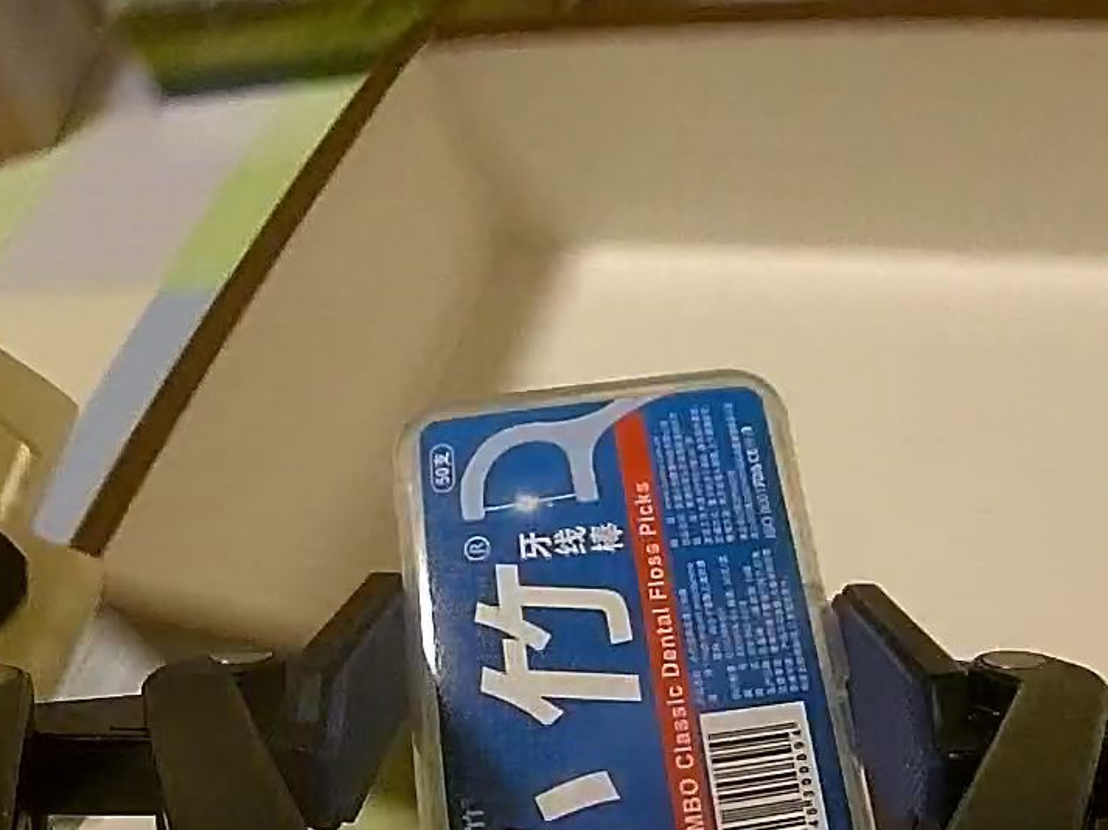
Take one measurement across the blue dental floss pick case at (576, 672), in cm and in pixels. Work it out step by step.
Actual size ≈ 4.6 cm
Opposite edges: (419, 691), (833, 643)
Apparent size = √((833 - 419)² + (691 - 643)²) = 417 px
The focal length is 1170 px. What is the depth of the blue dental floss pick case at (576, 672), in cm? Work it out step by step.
Depth = focal length × actual size / apparent size = 1170 × 4.6 / 417 = 12.9 cm
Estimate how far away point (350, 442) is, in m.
0.389
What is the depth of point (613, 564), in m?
0.131
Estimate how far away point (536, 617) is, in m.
0.128
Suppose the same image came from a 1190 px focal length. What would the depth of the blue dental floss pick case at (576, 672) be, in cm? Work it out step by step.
Depth = focal length × actual size / apparent size = 1190 × 4.6 / 417 = 13.1 cm
